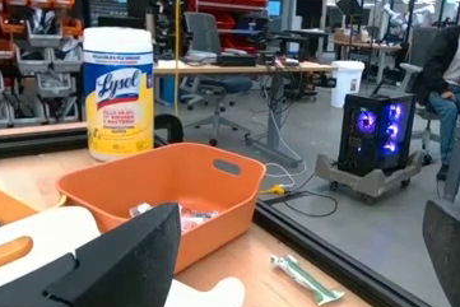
<question>Which way, up or down in the wrist camera picture, should the jaws move so they point straight at the green-and-white strip packet at (286, 263)?</question>
<answer>down</answer>
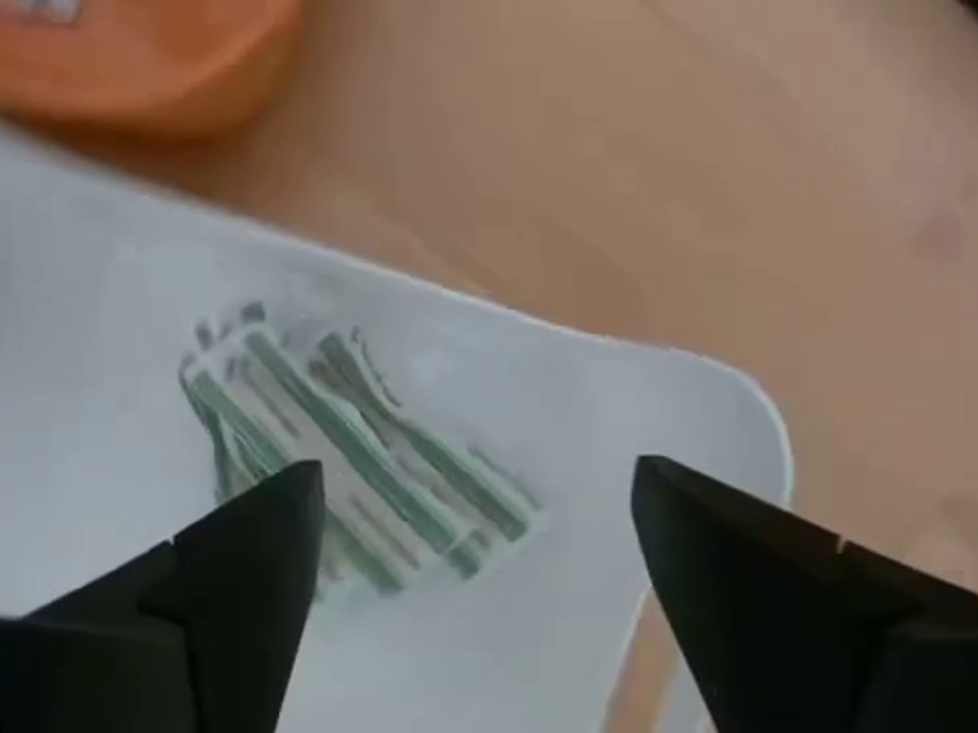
<question>Which way, up or down in the wrist camera picture, should the jaws move so they point straight at the orange tray at (161, 68)?</question>
<answer>up</answer>
